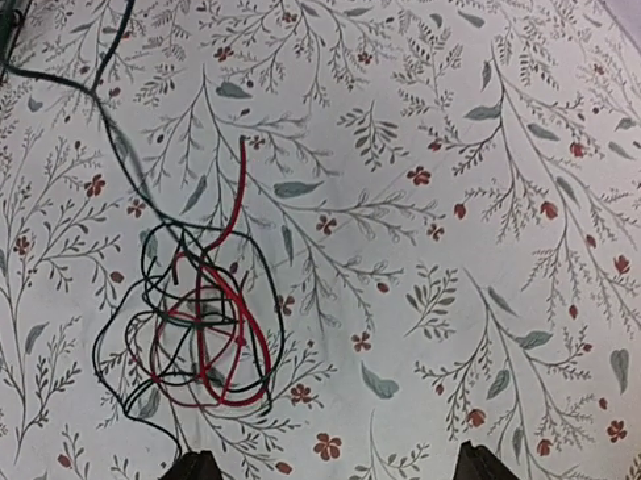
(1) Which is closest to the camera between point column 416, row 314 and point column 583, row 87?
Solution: Point column 416, row 314
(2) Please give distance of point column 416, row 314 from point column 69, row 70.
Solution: 39.0 centimeters
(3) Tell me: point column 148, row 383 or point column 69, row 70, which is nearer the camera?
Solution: Point column 148, row 383
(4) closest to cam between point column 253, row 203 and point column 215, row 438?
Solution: Point column 215, row 438
